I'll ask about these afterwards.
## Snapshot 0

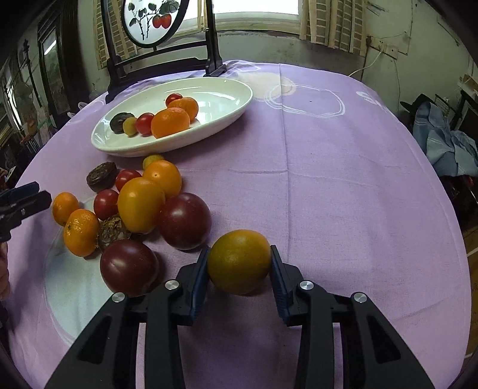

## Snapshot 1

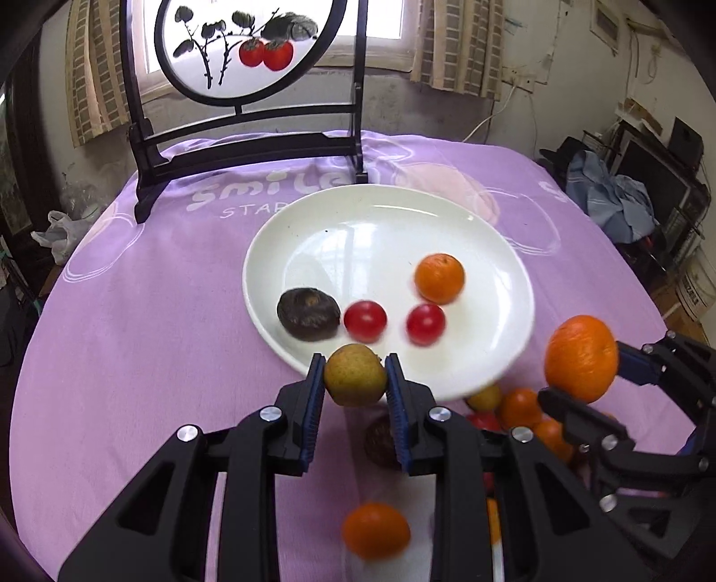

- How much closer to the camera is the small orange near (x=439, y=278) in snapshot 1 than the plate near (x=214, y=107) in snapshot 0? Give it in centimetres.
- 4.4 cm
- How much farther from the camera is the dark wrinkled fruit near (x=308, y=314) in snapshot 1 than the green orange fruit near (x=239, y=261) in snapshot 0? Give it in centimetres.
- 10.2 cm
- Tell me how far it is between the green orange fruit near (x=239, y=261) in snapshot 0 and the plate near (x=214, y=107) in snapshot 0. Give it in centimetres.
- 24.8 cm
